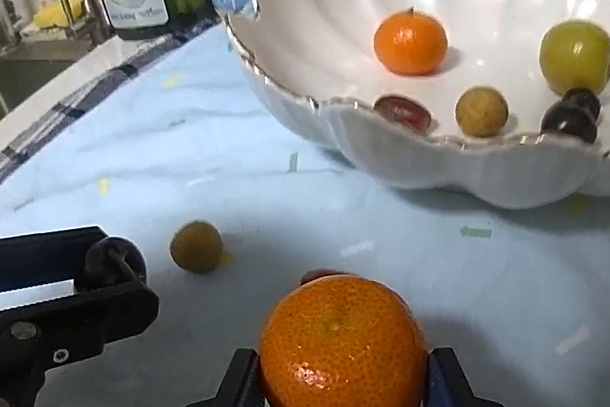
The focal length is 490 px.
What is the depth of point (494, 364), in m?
0.161
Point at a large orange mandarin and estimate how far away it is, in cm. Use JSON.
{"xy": [343, 361], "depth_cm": 10.5}
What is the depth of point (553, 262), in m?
0.188
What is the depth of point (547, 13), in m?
0.309
